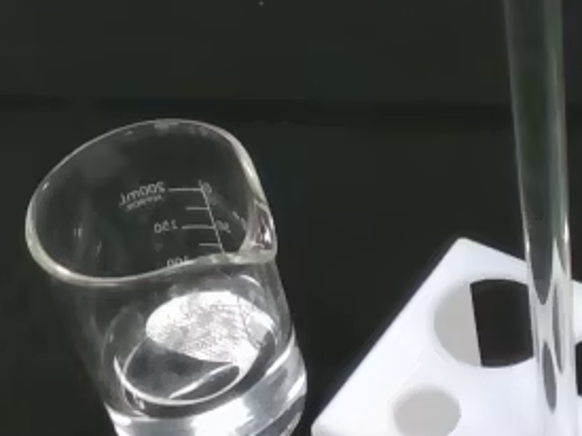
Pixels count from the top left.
The distance from the camera to the spot at pixel <26, 265> is 509 millimeters.
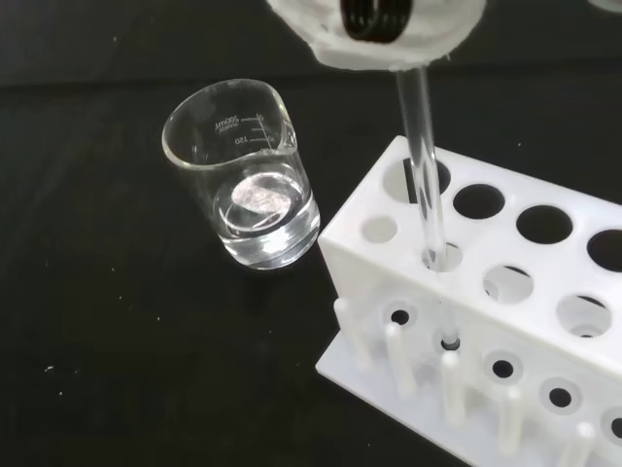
The distance from the camera to the spot at pixel <530, 135> is 394 millimeters.
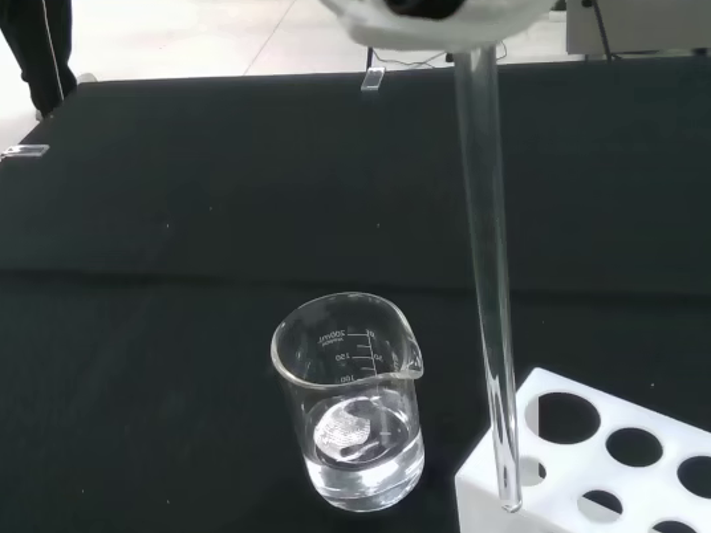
The distance from the camera to the spot at pixel <478, 464> is 333 millimeters.
